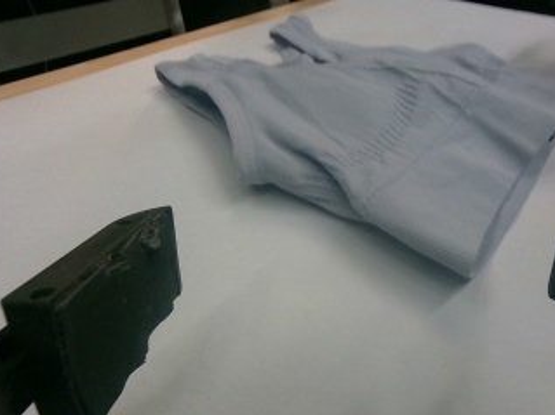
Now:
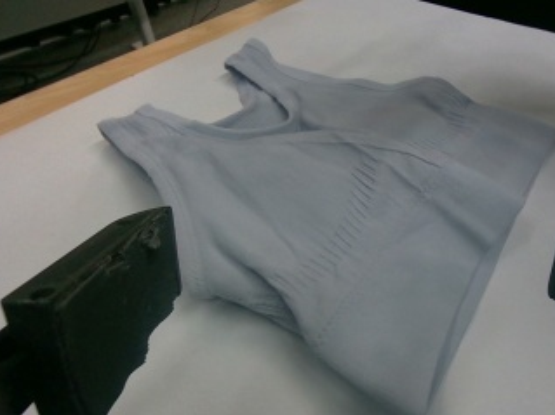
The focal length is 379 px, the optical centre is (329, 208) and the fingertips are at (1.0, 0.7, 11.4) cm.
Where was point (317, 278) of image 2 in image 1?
[364, 162]
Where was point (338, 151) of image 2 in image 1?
[381, 75]
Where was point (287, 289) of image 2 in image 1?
[336, 164]
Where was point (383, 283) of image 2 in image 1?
[427, 174]
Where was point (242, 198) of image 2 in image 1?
[291, 104]
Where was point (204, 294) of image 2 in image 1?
[255, 176]
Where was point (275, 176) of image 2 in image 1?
[322, 88]
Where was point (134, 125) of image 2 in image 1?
[189, 65]
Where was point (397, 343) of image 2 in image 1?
[443, 215]
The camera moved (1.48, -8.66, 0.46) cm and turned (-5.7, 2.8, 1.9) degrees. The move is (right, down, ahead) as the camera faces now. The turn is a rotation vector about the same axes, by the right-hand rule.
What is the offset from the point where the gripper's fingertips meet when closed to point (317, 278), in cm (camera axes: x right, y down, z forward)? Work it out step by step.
Match in image 1: (364, 162)
Lens distortion: small
With the camera's turn undone = (364, 162) rotated by (5.7, -2.8, -1.9) degrees = (344, 123)
Disparity in y = 123 - 278 = -155 px
Pixels from centre = 123 - 208 = -85 px
Depth = (focal length · move down - pixels from centre · move ahead) / disparity = (379 · (-8.66) - (-85) · 0.46) / (-155) = (-3282.14 - (-39.1)) / (-155) = -3243.04 / (-155) = 20.9 cm
Right of the camera = (x - centre x) · depth / focal length = (317 - 329) · 20.9 / 379 = -0.7 cm
Down from the camera = (y - centre y) · depth / focal length = (278 - 208) · 20.9 / 379 = 3.9 cm
From the fingertips = (right, down, depth) - fingertips = (-0.7, 3.9, 20.9) - (1.0, 0.7, 11.4) = (-1.7, 3.2, 9.5) cm
Between the fingers? no
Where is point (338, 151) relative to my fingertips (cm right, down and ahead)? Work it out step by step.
Match in image 1: (381, 75)
Lens distortion: small
With the camera's turn undone = (381, 75) rotated by (5.7, -2.8, -1.9) degrees = (359, 30)
Disparity in y = 30 - 151 = -121 px
Pixels from centre = 30 - 208 = -178 px
Depth = (focal length · move down - pixels from centre · move ahead) / disparity = (379 · (-8.66) - (-178) · 0.46) / (-121) = (-3282.14 - (-81.88)) / (-121) = -3200.26 / (-121) = 26.4 cm
Right of the camera = (x - centre x) · depth / focal length = (338 - 329) · 26.4 / 379 = 0.6 cm
Down from the camera = (y - centre y) · depth / focal length = (151 - 208) · 26.4 / 379 = -4.0 cm
From the fingertips = (right, down, depth) - fingertips = (0.6, -4.0, 26.4) - (1.0, 0.7, 11.4) = (-0.4, -4.7, 15.0) cm
Between the fingers? no
